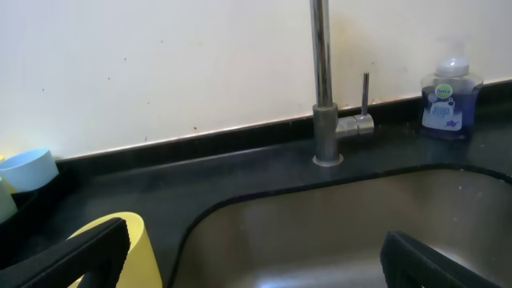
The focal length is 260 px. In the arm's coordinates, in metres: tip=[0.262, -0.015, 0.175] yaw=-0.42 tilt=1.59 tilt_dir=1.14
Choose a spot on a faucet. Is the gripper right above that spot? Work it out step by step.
Faucet: pixel (322, 80)
Where the gripper would land: below the image
Offset right in the image ≈ 0.088 m
Offset up in the image ≈ 0.306 m
Image right, in the arm's axes = (cos(yaw), sin(yaw)) = (cos(-0.42), sin(-0.42)) = (0.913, -0.408)
Image up, in the arm's axes = (-sin(yaw), cos(yaw)) = (0.408, 0.913)
Move = offset right · image right + offset up · image up = 0.088 · (0.913, -0.408) + 0.306 · (0.408, 0.913) = (0.205, 0.243) m
Goal = tip + move = (0.262, -0.015) + (0.205, 0.243) = (0.467, 0.228) m
Length of the move = √(0.205² + 0.243²) = 0.318 m
Lined up (within 0.02 m)? 0.318 ≥ 0.02, so no
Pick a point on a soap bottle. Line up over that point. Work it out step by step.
Soap bottle: pixel (450, 101)
Where the gripper would land: below the image
Offset right in the image ≈ 0.280 m
Offset up in the image ≈ 0.315 m
Image right, in the arm's axes = (cos(yaw), sin(yaw)) = (cos(-0.42), sin(-0.42)) = (0.913, -0.408)
Image up, in the arm's axes = (-sin(yaw), cos(yaw)) = (0.408, 0.913)
Move = offset right · image right + offset up · image up = 0.280 · (0.913, -0.408) + 0.315 · (0.408, 0.913) = (0.384, 0.173) m
Goal = tip + move = (0.262, -0.015) + (0.384, 0.173) = (0.646, 0.158) m
Length of the move = √(0.384² + 0.173²) = 0.421 m
Lined up to begin with (within 0.02 m)? 0.421 ≥ 0.02, so no
